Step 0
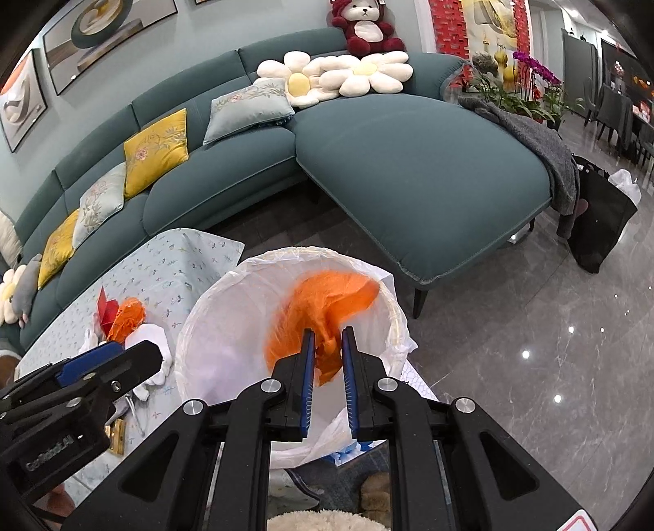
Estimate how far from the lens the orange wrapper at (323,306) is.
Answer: 4.6 inches or so.
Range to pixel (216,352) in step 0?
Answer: Estimated at 11.8 inches.
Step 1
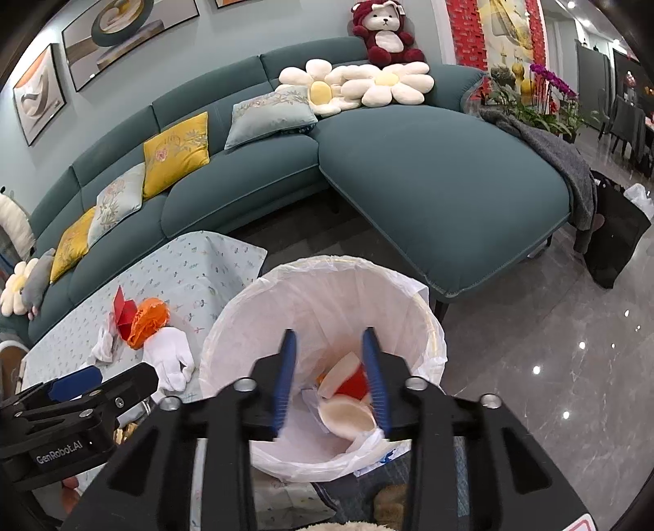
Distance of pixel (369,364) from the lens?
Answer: About 4.1 inches from the camera.
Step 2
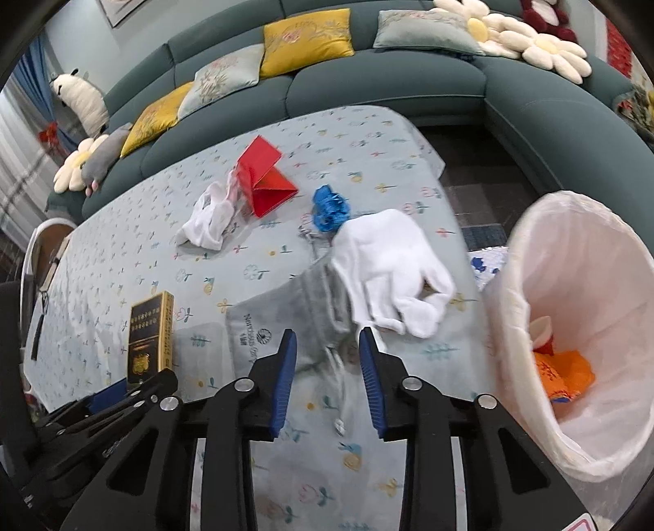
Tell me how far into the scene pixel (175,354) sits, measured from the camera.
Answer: The camera is 7.8 inches from pixel (175,354).
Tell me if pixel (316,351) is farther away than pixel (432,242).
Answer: No
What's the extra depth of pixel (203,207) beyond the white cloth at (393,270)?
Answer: Close to 4.7 inches.
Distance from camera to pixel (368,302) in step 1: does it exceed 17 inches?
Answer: No
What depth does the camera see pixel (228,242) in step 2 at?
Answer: It's 10.0 inches away.
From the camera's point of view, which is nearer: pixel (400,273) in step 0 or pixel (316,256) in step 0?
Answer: pixel (316,256) in step 0
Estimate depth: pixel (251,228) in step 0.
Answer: 45.8 inches, roughly.
